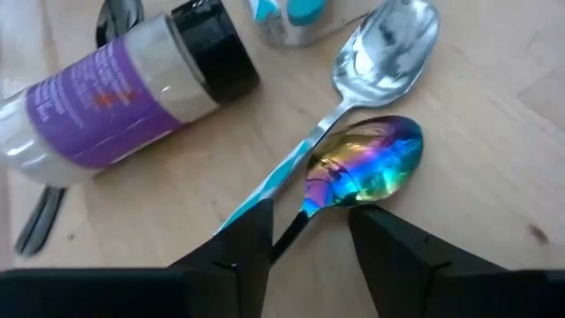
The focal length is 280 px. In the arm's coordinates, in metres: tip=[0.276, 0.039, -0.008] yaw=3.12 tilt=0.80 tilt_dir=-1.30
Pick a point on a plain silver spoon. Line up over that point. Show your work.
Plain silver spoon: pixel (384, 44)
Spot straight below the gripper: (311, 208)
Offset right in the image ≈ 0.035 m
Offset up in the image ≈ 0.061 m
Image right, in the arm's axes = (cos(yaw), sin(yaw)) = (cos(3.12), sin(3.12)) = (-1.000, 0.022)
Image up, in the arm's axes = (-sin(yaw), cos(yaw)) = (-0.022, -1.000)
Move = offset right × image right + offset up × image up = 0.035 × (-1.000, 0.022) + 0.061 × (-0.022, -1.000) = (-0.036, -0.060) m
Goal = tip + move = (0.276, 0.039) + (-0.036, -0.060) = (0.240, -0.021) m
Distance to move = √((-0.036)² + (-0.060)²) = 0.070 m
Lined up before moving (within 0.02 m)? 0.070 ≥ 0.02, so no
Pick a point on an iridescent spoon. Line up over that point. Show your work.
Iridescent spoon: pixel (362, 168)
Spot straight below the gripper: (311, 208)
Offset right in the image ≈ 0.021 m
Offset up in the image ≈ 0.008 m
Image right, in the arm's axes = (cos(yaw), sin(yaw)) = (cos(3.12), sin(3.12)) = (-1.000, 0.022)
Image up, in the arm's axes = (-sin(yaw), cos(yaw)) = (-0.022, -1.000)
Move = offset right × image right + offset up × image up = 0.021 × (-1.000, 0.022) + 0.008 × (-0.022, -1.000) = (-0.021, -0.008) m
Goal = tip + move = (0.276, 0.039) + (-0.021, -0.008) = (0.255, 0.031) m
Distance to move = √((-0.021)² + (-0.008)²) = 0.022 m
Lined up before moving (within 0.02 m)? 0.022 ≥ 0.02, so no
